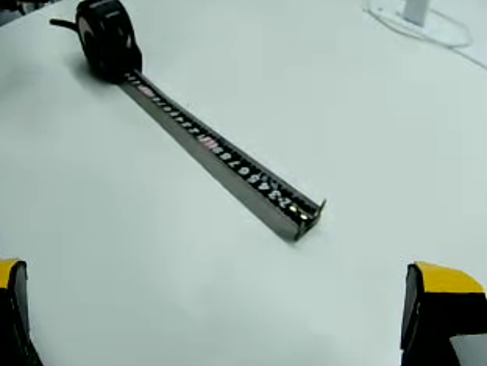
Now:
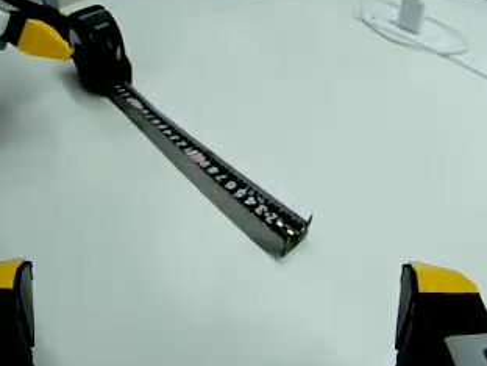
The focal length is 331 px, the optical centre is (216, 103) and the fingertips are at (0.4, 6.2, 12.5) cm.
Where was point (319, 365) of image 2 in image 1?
[324, 358]
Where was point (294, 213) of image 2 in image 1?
[307, 198]
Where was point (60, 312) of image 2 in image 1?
[69, 301]
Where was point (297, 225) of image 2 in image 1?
[310, 209]
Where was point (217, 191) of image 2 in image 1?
[231, 177]
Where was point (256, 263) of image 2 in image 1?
[267, 249]
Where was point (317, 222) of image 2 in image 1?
[329, 208]
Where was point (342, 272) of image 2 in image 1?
[352, 258]
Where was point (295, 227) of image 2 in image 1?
[309, 212]
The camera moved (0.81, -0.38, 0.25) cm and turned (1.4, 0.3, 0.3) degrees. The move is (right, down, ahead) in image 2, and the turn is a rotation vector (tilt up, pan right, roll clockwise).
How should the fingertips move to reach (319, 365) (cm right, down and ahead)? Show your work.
Same point in image 1: (324, 358)
Lens distortion: too large to triangulate
Depth ≈ 13.2 cm
Right of the camera ≈ 5.6 cm
Down from the camera ≈ 14.3 cm
Offset = (right, down, depth) − fingertips = (5.6, 14.3, 13.2) − (0.4, 6.2, 12.5) = (5.2, 8.1, 0.7) cm
Between the fingers? no
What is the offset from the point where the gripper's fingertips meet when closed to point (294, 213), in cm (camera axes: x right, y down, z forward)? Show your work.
Same point in image 1: (307, 198)
Lens distortion: too large to triangulate
Depth ≈ 20.1 cm
Right of the camera ≈ 5.0 cm
Down from the camera ≈ 7.1 cm
Offset = (right, down, depth) − fingertips = (5.0, 7.1, 20.1) − (0.4, 6.2, 12.5) = (4.6, 0.9, 7.6) cm
Between the fingers? no
